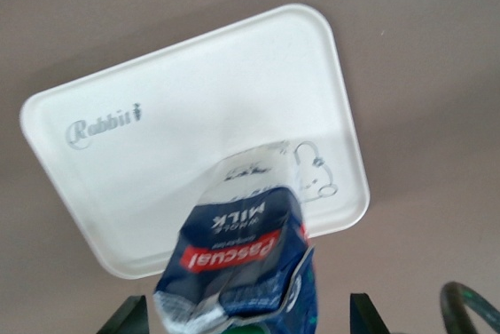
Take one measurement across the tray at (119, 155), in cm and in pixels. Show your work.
Actual size ≈ 31.2 cm
Edge pixels: (65, 205), (349, 105)
Size in pixels = √((349 − 65)² + (205 − 105)²) = 301 px
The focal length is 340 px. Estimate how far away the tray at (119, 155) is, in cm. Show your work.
Depth = focal length × actual size ÷ size in pixels = 340 × 31.2 ÷ 301 = 35.2 cm
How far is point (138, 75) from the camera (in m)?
0.313
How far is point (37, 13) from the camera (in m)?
0.301
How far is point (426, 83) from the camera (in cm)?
30.6
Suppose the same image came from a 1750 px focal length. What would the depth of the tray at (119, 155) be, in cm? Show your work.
Depth = focal length × actual size ÷ size in pixels = 1750 × 31.2 ÷ 301 = 181.4 cm
